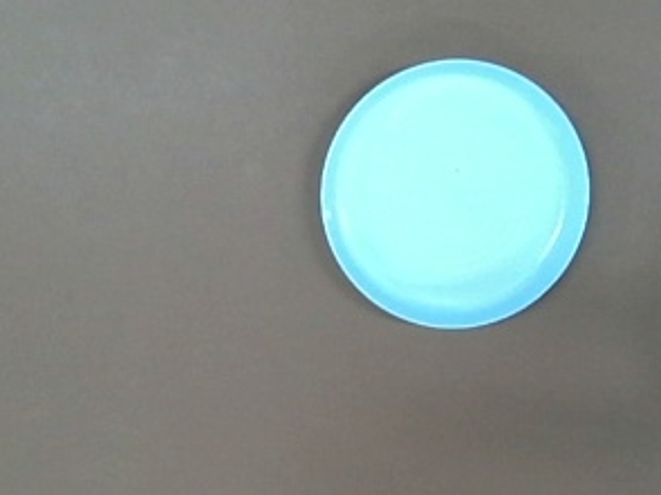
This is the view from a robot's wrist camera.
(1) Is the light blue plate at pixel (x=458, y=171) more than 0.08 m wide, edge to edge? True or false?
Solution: true
